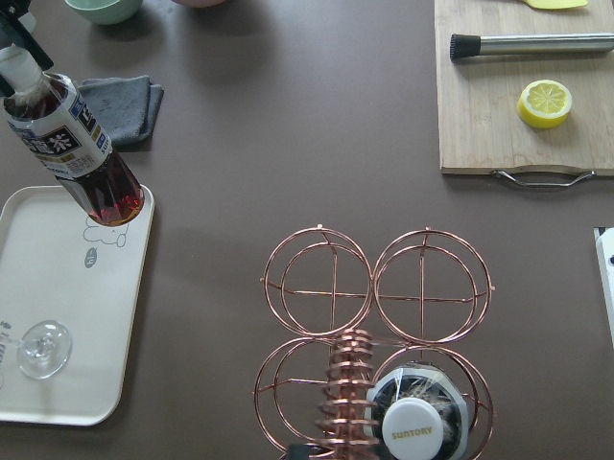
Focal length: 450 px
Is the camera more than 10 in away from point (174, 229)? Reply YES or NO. YES
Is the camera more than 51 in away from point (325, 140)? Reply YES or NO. NO
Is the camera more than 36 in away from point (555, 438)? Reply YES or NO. NO
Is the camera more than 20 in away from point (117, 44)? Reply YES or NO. YES
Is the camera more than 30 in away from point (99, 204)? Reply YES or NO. NO
